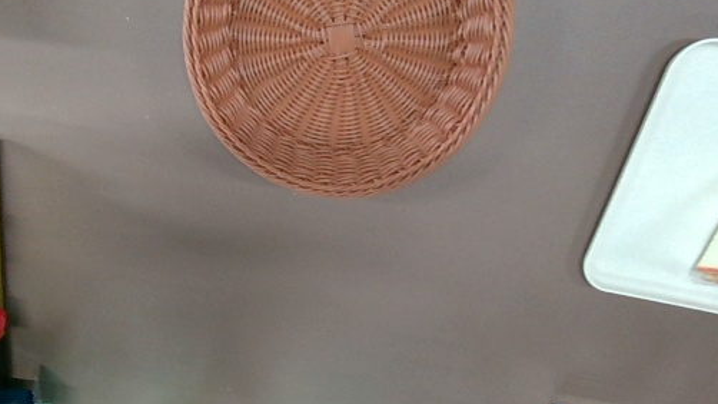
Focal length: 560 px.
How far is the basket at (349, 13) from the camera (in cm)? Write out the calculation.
True size ≈ 29.1 cm
Opposite edges: (185, 43), (509, 43)
Apparent size = 509 - 185 = 324 px
Distance from the camera = focal length · true size / apparent size = 560 · 29.1 / 324 = 50.3 cm
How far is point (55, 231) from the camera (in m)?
0.663
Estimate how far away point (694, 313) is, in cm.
61.7
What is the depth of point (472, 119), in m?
0.512
